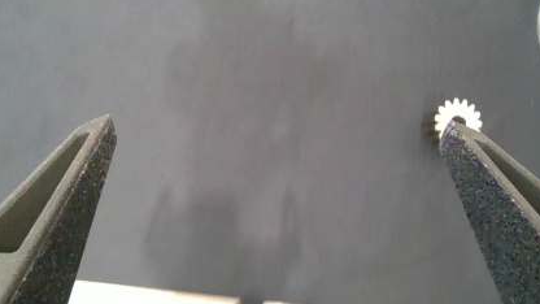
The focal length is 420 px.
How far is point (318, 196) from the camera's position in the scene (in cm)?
38.3

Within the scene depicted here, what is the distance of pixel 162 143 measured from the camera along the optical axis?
0.368 metres

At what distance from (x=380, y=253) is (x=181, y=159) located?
198 mm

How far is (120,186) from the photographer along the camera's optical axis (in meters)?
0.362

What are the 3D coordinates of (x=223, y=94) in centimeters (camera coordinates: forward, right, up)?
(37.6, -4.2, 5.2)

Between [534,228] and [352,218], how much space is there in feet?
0.989

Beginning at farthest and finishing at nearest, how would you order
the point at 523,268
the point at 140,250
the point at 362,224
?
the point at 362,224 → the point at 140,250 → the point at 523,268

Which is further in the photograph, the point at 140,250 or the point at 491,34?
the point at 491,34

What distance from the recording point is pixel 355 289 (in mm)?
384

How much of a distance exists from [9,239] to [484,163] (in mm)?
109

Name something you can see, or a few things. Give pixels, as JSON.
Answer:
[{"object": "smaller gear", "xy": [458, 116]}]

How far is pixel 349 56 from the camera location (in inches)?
15.43

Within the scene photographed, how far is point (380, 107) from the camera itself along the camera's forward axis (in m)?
0.393

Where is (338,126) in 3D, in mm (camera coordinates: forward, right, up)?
(388, 61, 23)

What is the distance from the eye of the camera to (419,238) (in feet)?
1.287

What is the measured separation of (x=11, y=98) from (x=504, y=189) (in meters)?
0.381

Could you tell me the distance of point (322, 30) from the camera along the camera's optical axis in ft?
1.278

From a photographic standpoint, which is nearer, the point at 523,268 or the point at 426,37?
the point at 523,268
